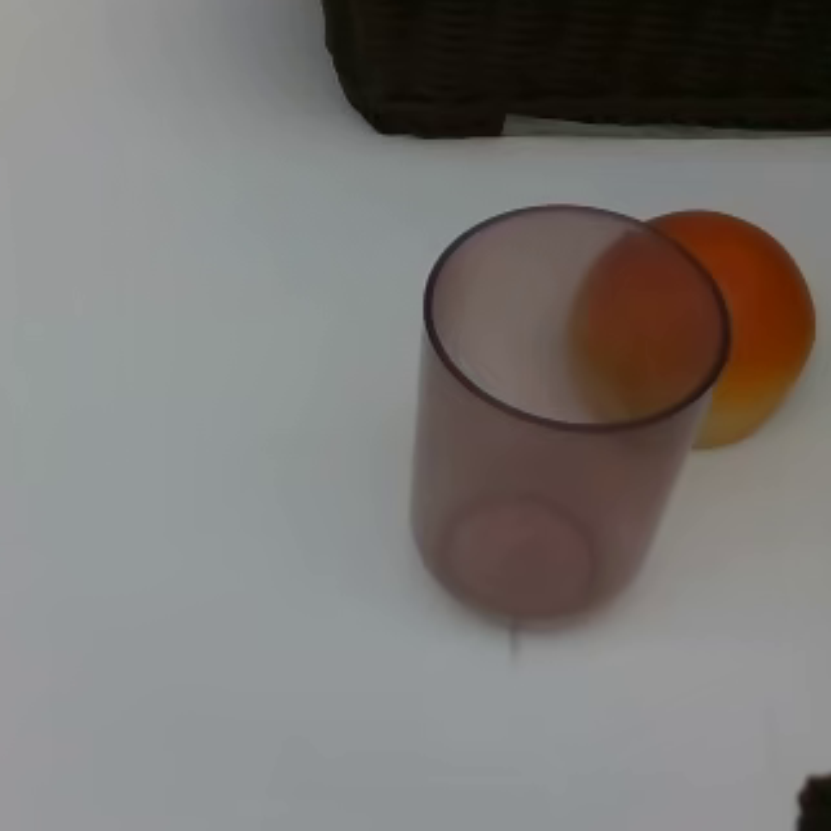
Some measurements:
Is the mauve cup wider than what fits between fingers that open to 40mm?
Answer: yes
Identify the direction, left or right, in which the mauve cup must move to be horizontally centred in the picture.
Answer: left
